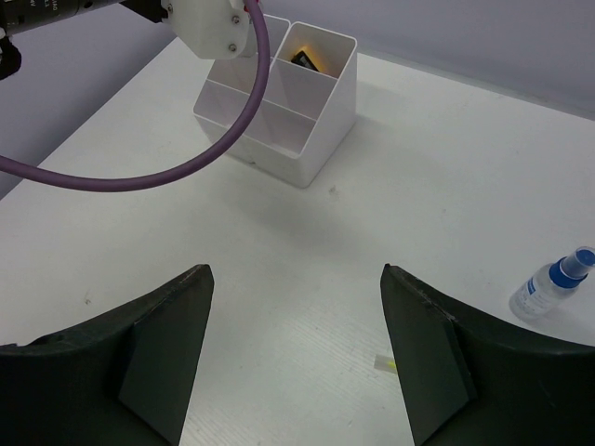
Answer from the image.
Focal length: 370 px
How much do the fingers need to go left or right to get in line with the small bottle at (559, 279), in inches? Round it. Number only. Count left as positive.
-9
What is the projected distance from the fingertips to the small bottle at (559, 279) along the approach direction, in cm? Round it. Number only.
8
